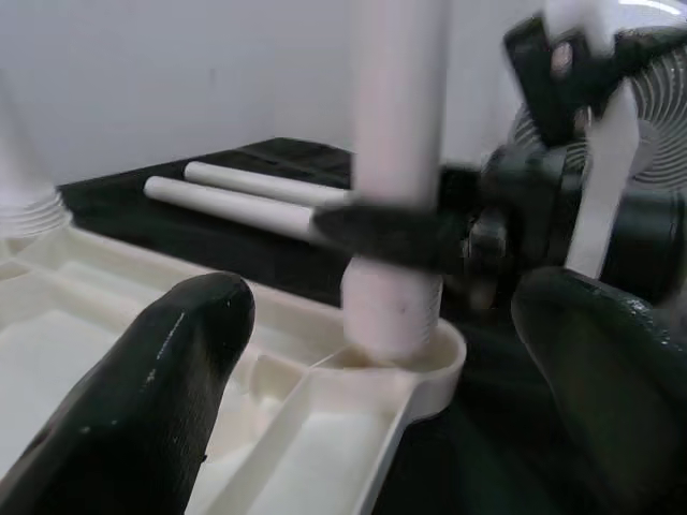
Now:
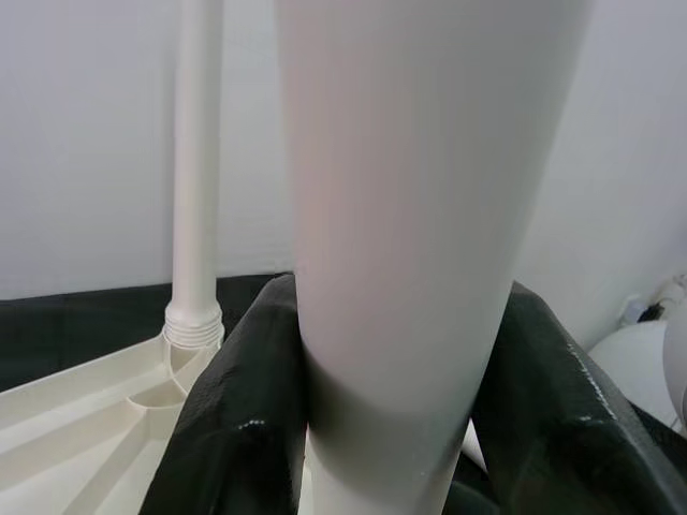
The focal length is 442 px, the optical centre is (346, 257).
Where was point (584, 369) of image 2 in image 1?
on the gripper
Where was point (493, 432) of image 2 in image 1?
on the gripper
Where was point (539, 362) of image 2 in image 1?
on the gripper
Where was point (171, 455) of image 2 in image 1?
on the gripper
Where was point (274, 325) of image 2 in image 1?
on the gripper
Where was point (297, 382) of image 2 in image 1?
on the gripper
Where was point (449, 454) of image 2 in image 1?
on the gripper
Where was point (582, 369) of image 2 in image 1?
on the gripper
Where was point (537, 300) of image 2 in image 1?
on the gripper
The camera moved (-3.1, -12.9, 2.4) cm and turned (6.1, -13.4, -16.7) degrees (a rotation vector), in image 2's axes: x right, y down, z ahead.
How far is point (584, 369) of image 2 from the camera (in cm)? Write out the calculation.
Match in image 1: it moves with the camera, so can't triangulate
Depth: about 5.9 cm
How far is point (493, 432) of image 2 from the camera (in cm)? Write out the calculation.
Match in image 1: it moves with the camera, so can't triangulate
Depth: about 6.4 cm
